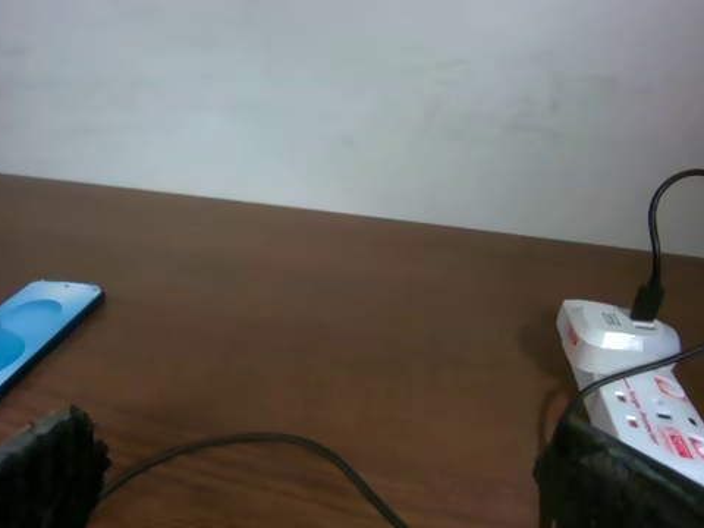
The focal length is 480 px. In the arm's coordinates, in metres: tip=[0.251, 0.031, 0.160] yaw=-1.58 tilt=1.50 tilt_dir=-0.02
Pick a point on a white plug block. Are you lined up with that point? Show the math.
White plug block: pixel (641, 409)
Where the gripper would land if it went straight down: below the image
Error right in the image ≈ 0.213 m
Error up in the image ≈ 0.159 m
Image right, in the arm's axes = (cos(yaw), sin(yaw)) = (cos(-1.58), sin(-1.58)) = (-0.009, -1.000)
Image up, in the arm's axes = (-sin(yaw), cos(yaw)) = (1.000, -0.009)
Move = error right × image right + error up × image up = 0.213 × (-0.009, -1.000) + 0.159 × (1.000, -0.009) = (0.157, -0.214) m
New position = tip + move = (0.251, 0.031) + (0.157, -0.214) = (0.408, -0.183) m
Distance to move = √(0.157² + (-0.214)²) = 0.265 m
Lined up (within 0.02 m)? 0.265 ≥ 0.02, so no
